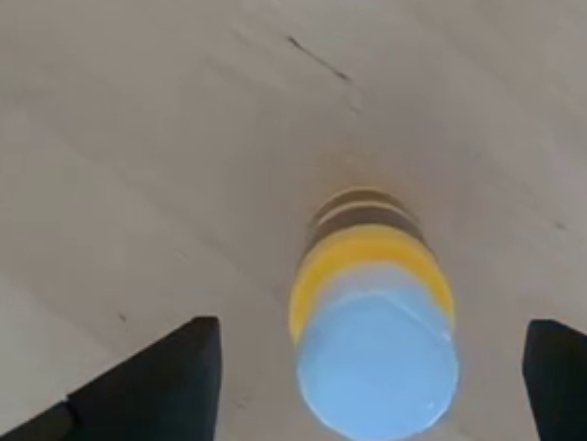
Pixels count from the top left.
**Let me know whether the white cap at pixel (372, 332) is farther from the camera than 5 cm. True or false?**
True.

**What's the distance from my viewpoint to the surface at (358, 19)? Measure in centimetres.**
19.3 cm.

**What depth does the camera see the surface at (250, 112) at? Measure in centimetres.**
20.1 cm.

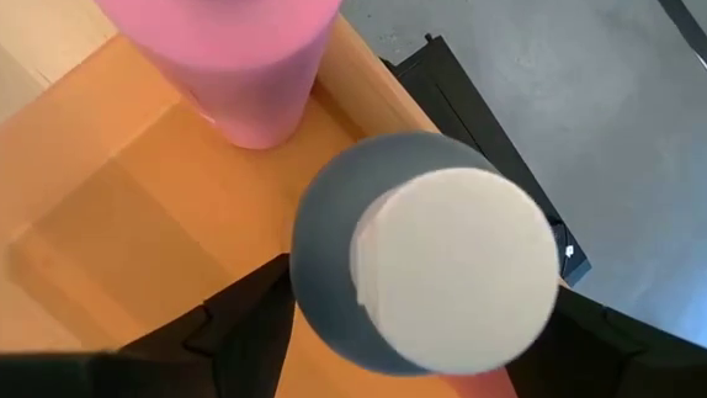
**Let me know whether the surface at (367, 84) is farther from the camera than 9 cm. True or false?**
True.

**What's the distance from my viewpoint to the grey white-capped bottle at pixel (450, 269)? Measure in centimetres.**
5.7 cm.

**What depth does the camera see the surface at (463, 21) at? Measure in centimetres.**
113.2 cm.

